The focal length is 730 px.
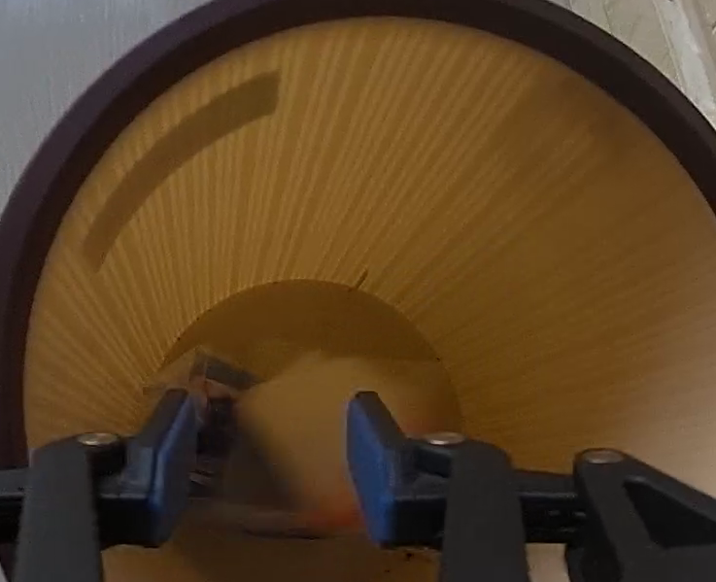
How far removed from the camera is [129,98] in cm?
18.0

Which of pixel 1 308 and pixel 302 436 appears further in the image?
pixel 302 436

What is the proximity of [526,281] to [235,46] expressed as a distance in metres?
0.177

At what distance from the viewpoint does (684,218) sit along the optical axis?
0.233 metres

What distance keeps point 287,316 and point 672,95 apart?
263 millimetres

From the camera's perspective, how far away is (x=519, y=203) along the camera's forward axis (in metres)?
0.292

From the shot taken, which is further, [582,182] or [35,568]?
[582,182]

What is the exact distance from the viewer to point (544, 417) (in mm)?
336

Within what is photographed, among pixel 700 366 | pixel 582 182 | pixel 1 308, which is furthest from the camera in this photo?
pixel 582 182

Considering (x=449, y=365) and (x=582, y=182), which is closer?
(x=582, y=182)

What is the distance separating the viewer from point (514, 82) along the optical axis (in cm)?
23.9

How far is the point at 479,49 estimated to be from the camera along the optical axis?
8.99 inches

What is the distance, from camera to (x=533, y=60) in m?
0.227

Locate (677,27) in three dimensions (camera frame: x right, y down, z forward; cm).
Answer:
(20.2, -15.7, 39.7)

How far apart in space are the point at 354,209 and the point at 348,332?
0.101 meters

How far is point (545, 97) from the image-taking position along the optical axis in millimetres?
239

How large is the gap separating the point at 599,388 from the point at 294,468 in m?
0.170

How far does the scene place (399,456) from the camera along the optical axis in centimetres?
11.0

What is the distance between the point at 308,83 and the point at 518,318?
0.522 feet

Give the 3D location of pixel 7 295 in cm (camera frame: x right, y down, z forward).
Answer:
(-8.2, 0.2, 15.7)

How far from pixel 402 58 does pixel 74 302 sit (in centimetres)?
13.2

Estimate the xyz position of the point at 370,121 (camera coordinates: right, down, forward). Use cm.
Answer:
(0.5, -6.4, 27.4)

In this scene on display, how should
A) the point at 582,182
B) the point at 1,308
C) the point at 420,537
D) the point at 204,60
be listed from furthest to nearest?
1. the point at 582,182
2. the point at 204,60
3. the point at 1,308
4. the point at 420,537
